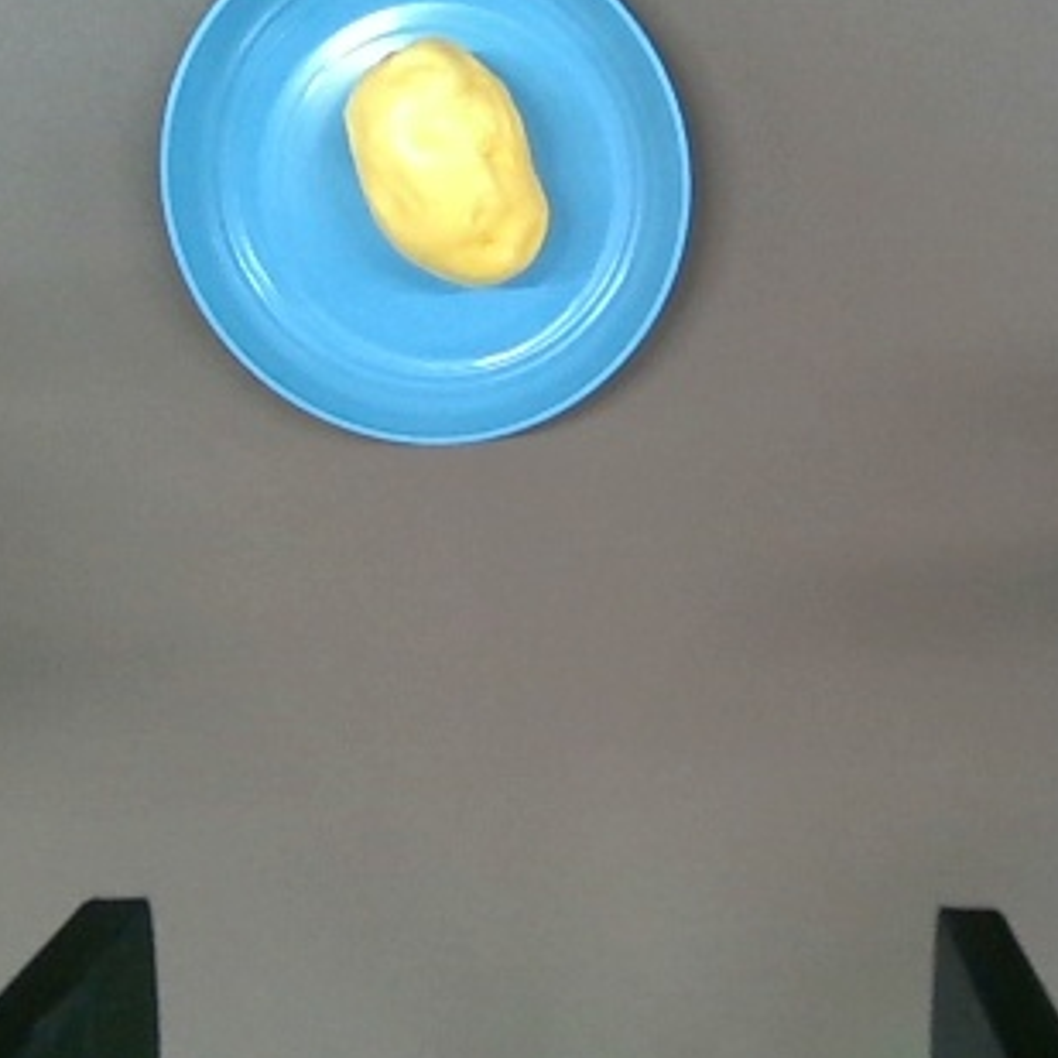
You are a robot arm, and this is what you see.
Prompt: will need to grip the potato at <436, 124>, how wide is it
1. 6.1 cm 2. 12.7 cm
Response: 1

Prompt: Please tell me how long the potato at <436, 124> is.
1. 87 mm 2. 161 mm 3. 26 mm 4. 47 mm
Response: 1

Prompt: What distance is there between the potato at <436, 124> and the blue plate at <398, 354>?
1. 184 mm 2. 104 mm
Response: 2

